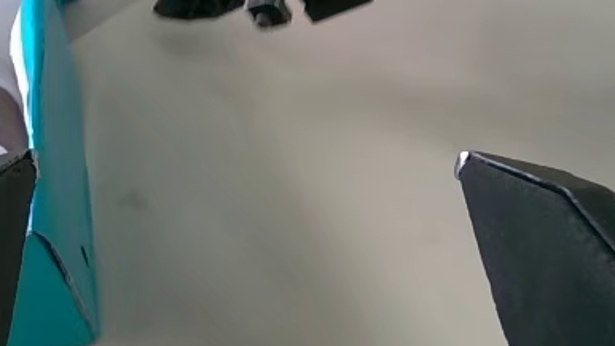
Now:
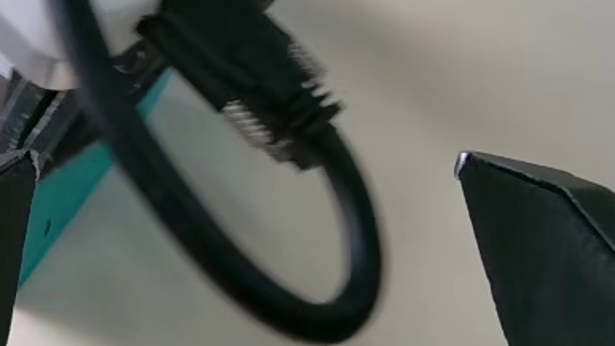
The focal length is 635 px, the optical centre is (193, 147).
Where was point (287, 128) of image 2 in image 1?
moved
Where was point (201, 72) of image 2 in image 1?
moved
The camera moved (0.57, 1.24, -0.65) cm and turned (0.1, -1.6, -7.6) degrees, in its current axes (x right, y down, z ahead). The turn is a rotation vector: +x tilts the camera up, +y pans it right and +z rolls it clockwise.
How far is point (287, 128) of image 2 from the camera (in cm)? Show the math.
Match in image 1: it moved, so can't triangulate
Depth by eye ≈ 10.7 cm
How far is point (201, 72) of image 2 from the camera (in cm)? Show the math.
Match in image 1: it moved, so can't triangulate
Depth by eye ≈ 10.3 cm
